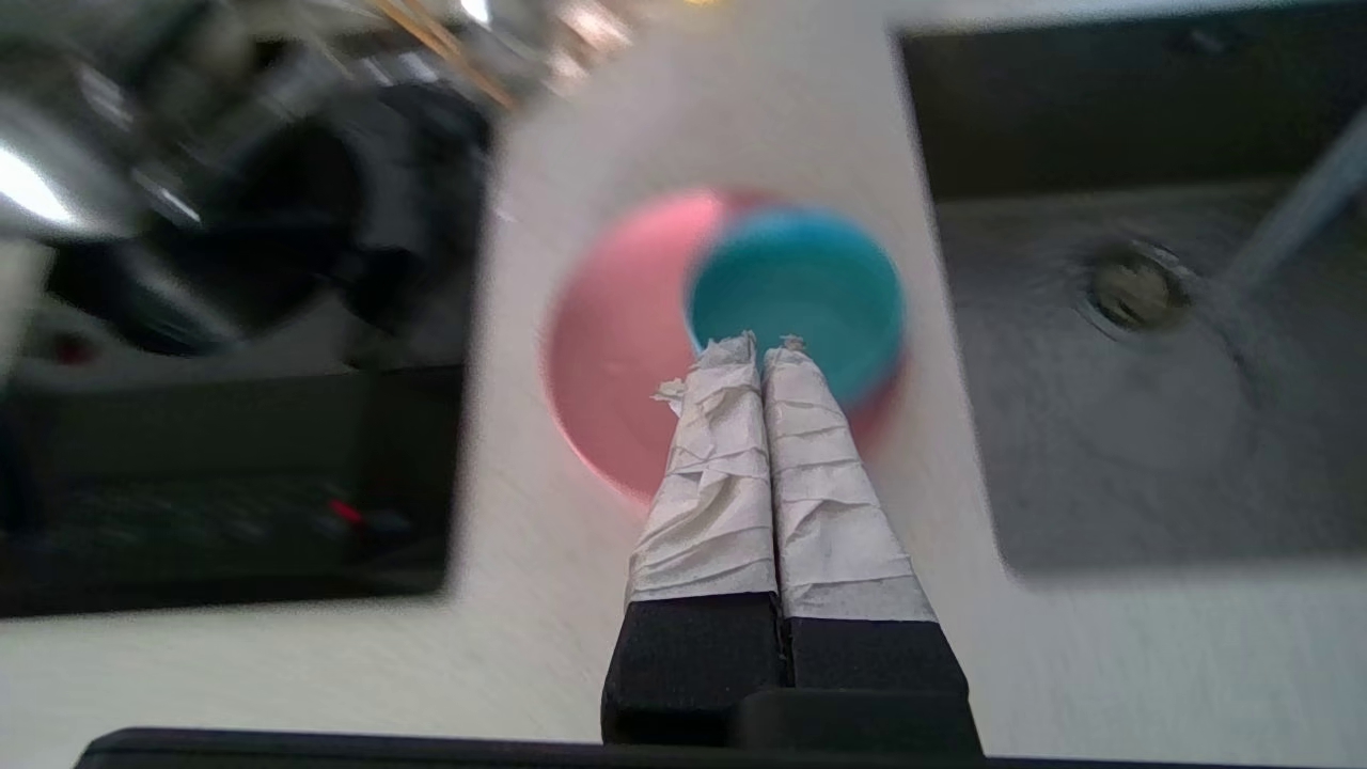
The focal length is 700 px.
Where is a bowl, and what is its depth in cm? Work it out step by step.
Location: (813, 287)
Edge pixels: (700, 259), (903, 333)
Span in pixels = √((903 - 700)² + (333 - 259)²) = 216 px
Real span ≈ 11.6 cm
Depth = focal length · real span / span in pixels = 700 · 11.6 / 216 = 37.6 cm
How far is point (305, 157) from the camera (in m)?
0.511
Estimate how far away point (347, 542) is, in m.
0.393
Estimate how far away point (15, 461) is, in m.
0.423
